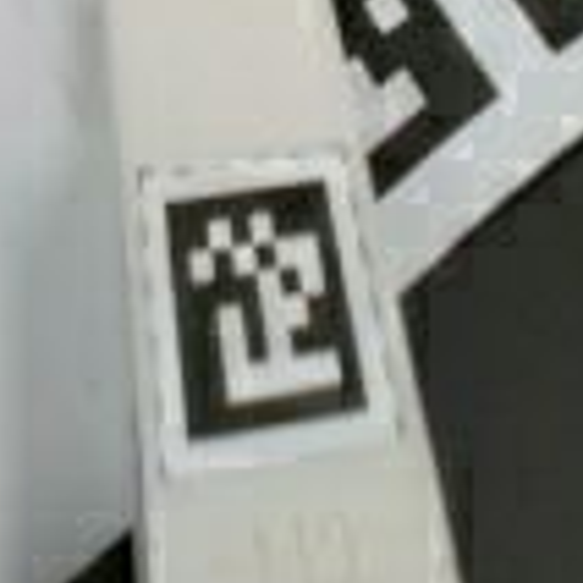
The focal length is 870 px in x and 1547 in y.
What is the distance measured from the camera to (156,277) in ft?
0.321

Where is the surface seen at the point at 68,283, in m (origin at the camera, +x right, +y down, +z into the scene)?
(-0.035, -0.001, 0.134)

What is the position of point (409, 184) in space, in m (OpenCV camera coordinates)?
(0.020, -0.010, 0.150)

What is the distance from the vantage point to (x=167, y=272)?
0.098 meters

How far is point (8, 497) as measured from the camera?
0.388 feet

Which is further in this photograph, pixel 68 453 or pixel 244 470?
pixel 68 453

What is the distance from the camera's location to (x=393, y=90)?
15.9 cm

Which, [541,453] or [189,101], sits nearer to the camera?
[189,101]

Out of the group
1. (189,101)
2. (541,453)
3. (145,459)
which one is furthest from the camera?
(541,453)

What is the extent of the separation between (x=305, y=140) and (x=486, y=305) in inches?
1.79

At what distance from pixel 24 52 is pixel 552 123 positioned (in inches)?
3.73

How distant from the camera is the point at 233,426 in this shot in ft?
0.299

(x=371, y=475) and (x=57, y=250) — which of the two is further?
(x=57, y=250)

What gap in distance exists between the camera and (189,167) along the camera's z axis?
0.345 ft

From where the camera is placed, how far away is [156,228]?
10.0 cm

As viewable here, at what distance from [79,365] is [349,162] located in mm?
46

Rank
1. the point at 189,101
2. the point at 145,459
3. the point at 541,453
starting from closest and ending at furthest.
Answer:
the point at 145,459
the point at 189,101
the point at 541,453

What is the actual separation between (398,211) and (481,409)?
0.081 ft

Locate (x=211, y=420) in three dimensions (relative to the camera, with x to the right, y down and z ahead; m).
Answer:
(-0.008, 0.008, 0.091)

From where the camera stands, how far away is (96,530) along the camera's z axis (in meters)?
0.118

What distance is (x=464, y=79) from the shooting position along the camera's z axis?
0.532 ft

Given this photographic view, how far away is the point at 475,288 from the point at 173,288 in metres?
0.062
